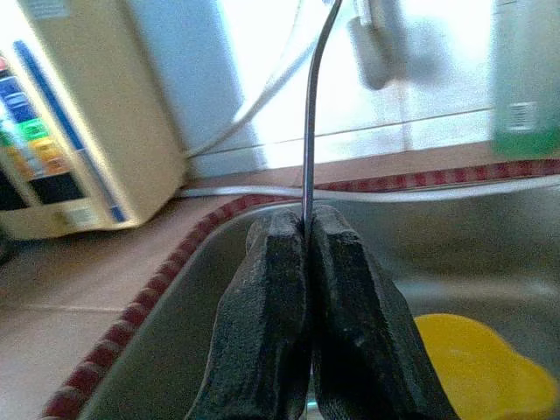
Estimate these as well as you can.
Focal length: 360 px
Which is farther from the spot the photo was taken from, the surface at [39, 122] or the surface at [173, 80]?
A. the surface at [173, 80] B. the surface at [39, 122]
A
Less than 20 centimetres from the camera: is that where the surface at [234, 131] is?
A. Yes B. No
B
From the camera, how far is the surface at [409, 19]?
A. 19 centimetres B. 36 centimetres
B
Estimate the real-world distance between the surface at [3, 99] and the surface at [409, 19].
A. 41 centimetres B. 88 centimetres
A
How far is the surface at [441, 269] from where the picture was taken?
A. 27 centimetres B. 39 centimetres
B
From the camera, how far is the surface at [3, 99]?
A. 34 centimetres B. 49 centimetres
A
